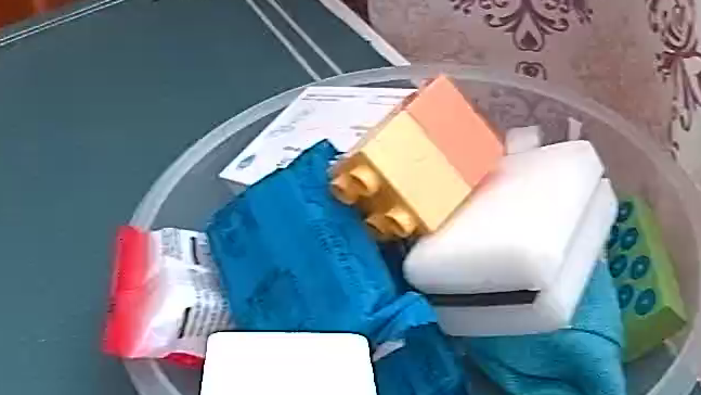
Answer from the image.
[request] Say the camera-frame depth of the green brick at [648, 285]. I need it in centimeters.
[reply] 20.3 cm
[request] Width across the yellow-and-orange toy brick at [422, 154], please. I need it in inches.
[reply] 1.3 in
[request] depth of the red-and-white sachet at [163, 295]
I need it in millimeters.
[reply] 212 mm
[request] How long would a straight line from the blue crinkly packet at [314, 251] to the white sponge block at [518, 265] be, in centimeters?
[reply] 5.8 cm
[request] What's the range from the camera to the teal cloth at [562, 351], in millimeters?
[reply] 189 mm
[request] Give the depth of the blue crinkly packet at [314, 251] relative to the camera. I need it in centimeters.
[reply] 19.2 cm
